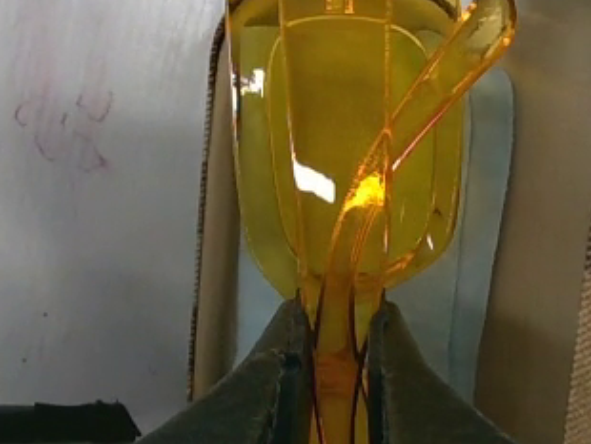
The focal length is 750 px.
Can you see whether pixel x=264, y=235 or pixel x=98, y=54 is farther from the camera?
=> Pixel x=98, y=54, by depth.
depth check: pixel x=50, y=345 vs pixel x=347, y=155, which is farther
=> The farther one is pixel x=50, y=345.
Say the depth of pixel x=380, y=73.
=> About 13.2 centimeters.
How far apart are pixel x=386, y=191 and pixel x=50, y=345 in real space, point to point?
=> My estimate is 12.7 centimeters.
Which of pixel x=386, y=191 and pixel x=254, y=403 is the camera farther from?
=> Farther: pixel x=386, y=191
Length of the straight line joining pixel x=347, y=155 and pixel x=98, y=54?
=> About 10.1 centimeters.
